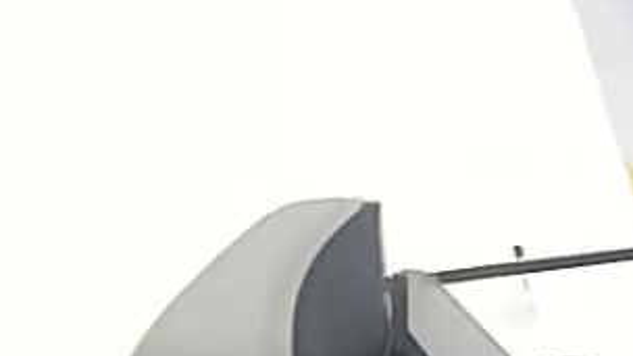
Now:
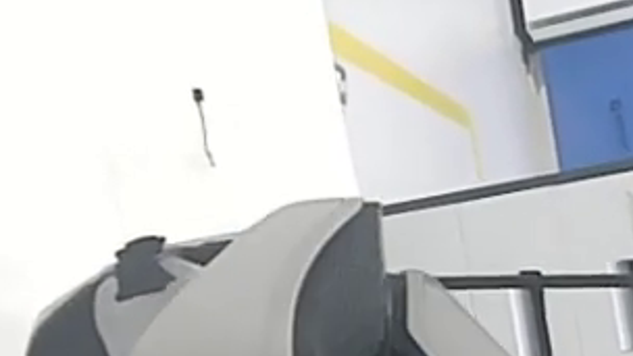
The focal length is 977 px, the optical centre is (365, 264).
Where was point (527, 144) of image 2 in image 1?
out of view
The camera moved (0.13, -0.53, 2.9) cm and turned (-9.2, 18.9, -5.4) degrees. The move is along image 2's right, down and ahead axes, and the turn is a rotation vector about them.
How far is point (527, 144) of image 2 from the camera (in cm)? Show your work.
Same point in image 1: out of view, so can't triangulate
Depth ≈ 447.8 cm
